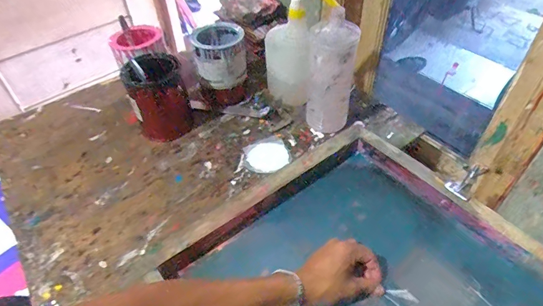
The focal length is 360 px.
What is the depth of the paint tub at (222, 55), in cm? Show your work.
Edges: (218, 21), (218, 89)
Real size ≈ 14.2 cm
Apparent size = 89 − 21 = 68 px
Depth = focal length × real size / apparent size = 360 × 14.2 / 68 = 75.2 cm
